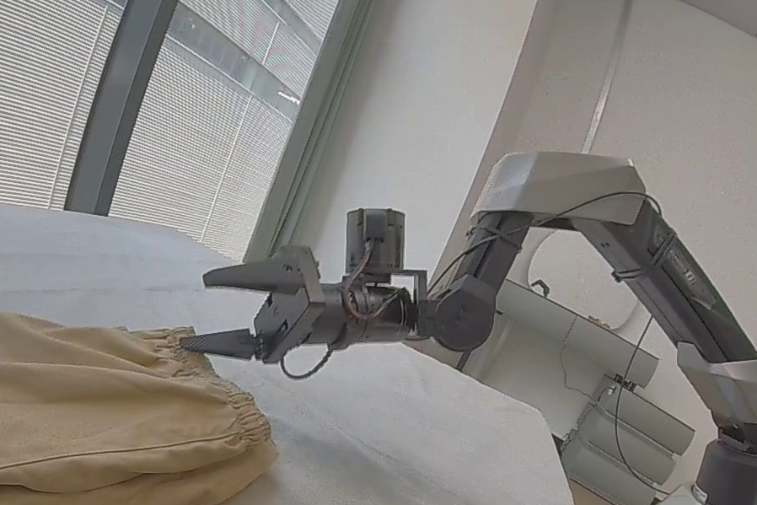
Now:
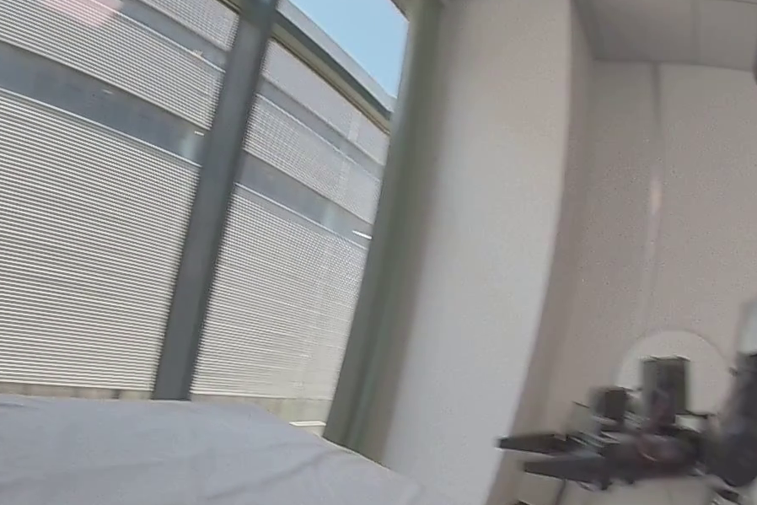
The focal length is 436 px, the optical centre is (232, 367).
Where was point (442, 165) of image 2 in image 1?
[397, 18]
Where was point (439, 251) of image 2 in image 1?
[380, 102]
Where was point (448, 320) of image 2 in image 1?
[380, 173]
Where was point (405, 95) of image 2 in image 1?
out of view
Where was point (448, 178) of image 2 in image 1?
[401, 31]
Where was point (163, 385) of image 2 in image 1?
[76, 201]
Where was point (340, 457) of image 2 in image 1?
hidden
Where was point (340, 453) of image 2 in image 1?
hidden
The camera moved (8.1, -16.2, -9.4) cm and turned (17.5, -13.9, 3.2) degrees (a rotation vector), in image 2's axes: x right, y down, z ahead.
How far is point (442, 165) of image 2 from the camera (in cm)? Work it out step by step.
Same point in image 1: (397, 18)
Lens distortion: too large to triangulate
Depth ≈ 200.0 cm
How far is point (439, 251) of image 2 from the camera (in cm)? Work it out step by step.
Same point in image 1: (380, 102)
Lens distortion: too large to triangulate
Depth ≈ 202.2 cm
